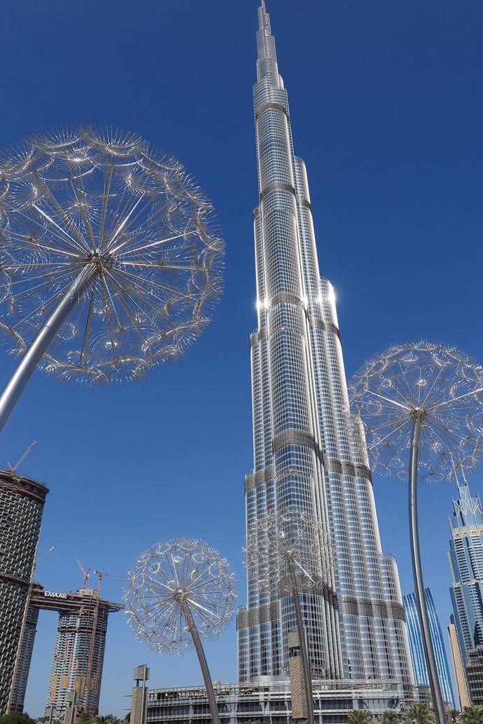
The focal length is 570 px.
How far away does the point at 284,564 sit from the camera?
1044 inches

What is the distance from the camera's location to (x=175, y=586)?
2712 centimetres

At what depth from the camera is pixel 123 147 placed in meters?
15.7

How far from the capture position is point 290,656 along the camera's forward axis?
21440 mm

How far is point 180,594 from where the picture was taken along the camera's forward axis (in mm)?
26801

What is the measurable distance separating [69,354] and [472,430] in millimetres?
15159

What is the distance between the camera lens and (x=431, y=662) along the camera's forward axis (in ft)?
54.1

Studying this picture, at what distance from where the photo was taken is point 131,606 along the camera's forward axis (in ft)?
92.0

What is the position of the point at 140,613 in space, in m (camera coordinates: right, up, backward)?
(-5.03, -12.49, -27.72)

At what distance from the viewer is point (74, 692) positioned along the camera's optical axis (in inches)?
1719

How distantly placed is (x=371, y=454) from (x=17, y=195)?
52.7 feet

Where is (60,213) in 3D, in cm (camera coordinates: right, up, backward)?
(-476, 391, -1507)

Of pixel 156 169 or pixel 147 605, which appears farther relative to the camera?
pixel 147 605

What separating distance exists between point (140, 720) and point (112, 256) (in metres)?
23.9

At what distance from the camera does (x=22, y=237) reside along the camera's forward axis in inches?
599

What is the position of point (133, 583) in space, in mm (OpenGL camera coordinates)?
(-5457, -11226, -28373)

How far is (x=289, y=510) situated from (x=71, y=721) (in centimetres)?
2676

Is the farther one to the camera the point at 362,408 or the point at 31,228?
the point at 362,408

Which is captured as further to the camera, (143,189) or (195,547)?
(195,547)

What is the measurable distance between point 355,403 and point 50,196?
557 inches

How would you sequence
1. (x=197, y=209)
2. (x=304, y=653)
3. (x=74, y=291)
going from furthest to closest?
1. (x=304, y=653)
2. (x=197, y=209)
3. (x=74, y=291)

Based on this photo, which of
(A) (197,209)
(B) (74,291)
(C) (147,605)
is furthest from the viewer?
(C) (147,605)

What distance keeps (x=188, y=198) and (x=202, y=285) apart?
247cm
